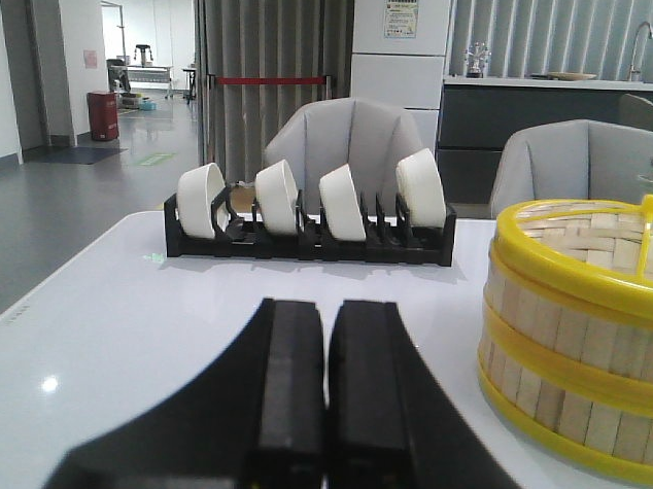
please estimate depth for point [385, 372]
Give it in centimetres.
The depth is 9.1 centimetres.
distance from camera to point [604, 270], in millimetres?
335 millimetres.
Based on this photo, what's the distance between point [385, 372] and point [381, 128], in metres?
I get 1.438 metres.
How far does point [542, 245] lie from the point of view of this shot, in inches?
14.7 inches.
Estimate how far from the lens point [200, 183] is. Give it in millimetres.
It's 702 millimetres away.
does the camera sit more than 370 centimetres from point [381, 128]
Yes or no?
No
